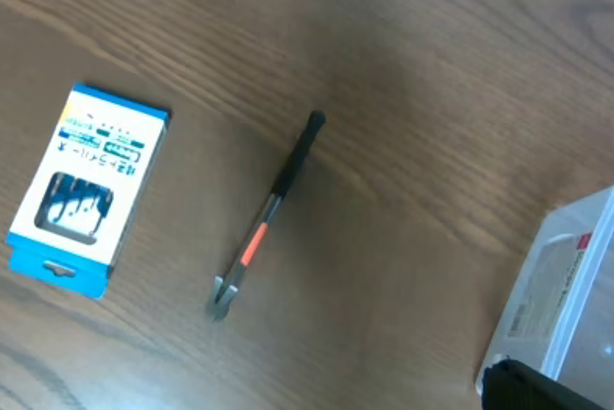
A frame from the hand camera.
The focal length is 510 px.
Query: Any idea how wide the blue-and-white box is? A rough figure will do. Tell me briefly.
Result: Width-wise, the blue-and-white box comes in at 8 cm.
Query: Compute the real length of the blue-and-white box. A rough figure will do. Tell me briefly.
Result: The estimated length of the blue-and-white box is 15 cm.
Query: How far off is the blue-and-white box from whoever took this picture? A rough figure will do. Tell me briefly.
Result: The blue-and-white box appears at a camera distance of 38 cm.
